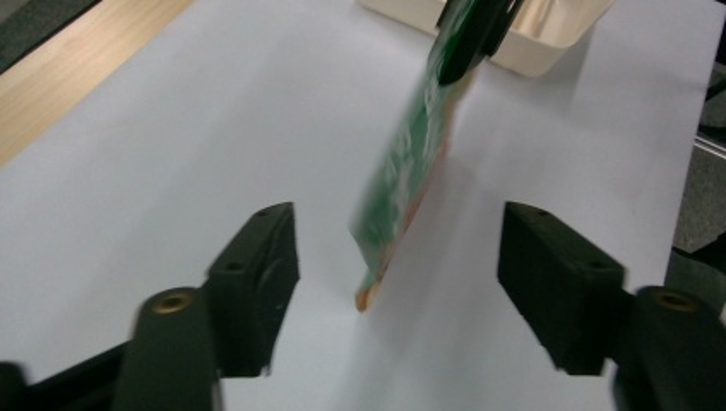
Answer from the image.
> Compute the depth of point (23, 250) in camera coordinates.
The distance from the camera to point (23, 250) is 26.6 centimeters.
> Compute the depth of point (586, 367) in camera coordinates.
The distance from the camera to point (586, 367) is 7.3 centimeters.
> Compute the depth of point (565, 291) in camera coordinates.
The distance from the camera to point (565, 291) is 7.1 centimeters.
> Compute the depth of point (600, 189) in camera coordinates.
The distance from the camera to point (600, 189) is 32.7 centimeters.
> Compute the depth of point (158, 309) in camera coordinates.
The distance from the camera to point (158, 309) is 6.4 centimeters.
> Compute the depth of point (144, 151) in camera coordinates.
The distance from the camera to point (144, 151) is 30.2 centimeters.
